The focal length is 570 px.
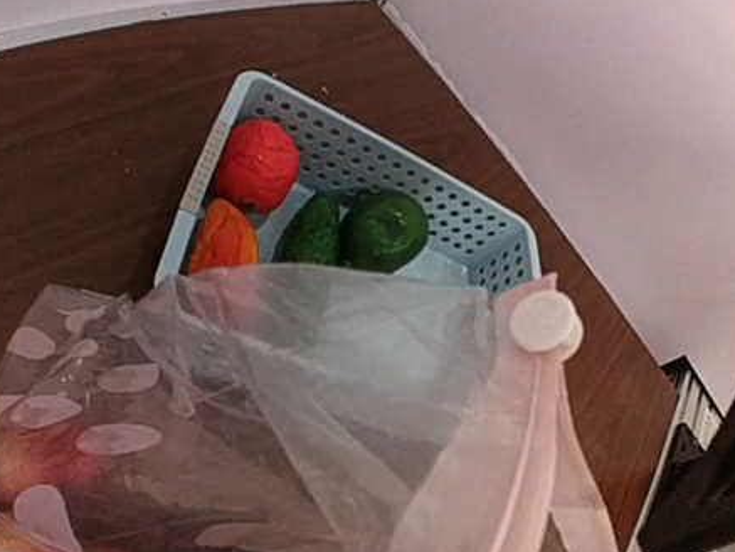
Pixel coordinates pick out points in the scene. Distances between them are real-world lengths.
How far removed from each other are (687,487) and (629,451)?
0.502 m

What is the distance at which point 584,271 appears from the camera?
69.6cm

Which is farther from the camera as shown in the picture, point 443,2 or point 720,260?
point 443,2

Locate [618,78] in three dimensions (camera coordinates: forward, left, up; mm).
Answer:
(627, -310, 246)

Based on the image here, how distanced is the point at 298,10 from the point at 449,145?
9.61 inches

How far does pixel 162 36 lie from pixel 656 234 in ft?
2.067

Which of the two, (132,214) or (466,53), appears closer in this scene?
(132,214)

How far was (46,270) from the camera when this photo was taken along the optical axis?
1.080 feet

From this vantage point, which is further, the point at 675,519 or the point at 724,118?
the point at 724,118

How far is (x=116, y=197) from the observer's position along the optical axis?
0.382 meters

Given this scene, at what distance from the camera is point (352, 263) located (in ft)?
1.447

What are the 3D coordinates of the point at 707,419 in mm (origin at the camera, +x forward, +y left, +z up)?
(695, -483, -214)

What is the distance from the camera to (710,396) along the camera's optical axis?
28.35 inches

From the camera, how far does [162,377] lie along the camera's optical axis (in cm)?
17.9

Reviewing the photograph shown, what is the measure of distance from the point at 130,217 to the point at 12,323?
0.384ft

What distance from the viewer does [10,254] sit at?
319 mm

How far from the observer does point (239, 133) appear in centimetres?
39.4

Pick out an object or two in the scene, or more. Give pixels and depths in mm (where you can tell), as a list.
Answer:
- green pepper (382, 229): 435 mm
- cucumber (311, 233): 412 mm
- round slider (547, 325): 94 mm
- red tomato (259, 164): 391 mm
- pale zipper strip (491, 507)
